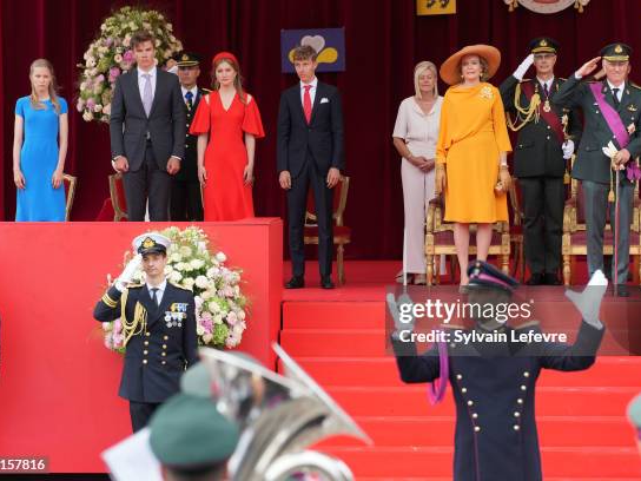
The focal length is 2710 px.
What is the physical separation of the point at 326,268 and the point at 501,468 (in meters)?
9.02

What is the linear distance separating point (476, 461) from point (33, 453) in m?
6.92

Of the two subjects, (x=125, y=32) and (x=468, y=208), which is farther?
(x=125, y=32)

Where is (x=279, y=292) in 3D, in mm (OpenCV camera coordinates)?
(-267, 345, 17797)

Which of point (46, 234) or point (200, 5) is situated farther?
point (200, 5)

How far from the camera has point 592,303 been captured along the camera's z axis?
980cm

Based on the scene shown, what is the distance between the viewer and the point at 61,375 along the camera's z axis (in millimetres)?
16875

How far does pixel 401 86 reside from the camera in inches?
1011

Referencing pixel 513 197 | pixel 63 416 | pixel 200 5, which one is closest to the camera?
pixel 63 416

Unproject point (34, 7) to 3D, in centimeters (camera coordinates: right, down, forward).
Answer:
(-276, -225, 2620)

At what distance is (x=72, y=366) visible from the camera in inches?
664

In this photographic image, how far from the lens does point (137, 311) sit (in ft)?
47.6

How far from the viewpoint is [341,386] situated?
666 inches

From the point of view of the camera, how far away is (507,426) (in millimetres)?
10312

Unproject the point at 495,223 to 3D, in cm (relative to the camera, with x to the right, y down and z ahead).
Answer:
(122, -12, 1884)

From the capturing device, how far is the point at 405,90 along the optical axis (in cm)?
2562

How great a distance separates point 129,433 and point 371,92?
9.50m

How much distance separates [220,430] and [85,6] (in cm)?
2130

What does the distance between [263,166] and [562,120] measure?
741cm

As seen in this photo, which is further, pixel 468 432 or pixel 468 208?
pixel 468 208

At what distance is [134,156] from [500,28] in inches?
314

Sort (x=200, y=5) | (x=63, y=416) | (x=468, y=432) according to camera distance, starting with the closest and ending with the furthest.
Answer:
(x=468, y=432) < (x=63, y=416) < (x=200, y=5)

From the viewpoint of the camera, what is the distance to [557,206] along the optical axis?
1908 centimetres
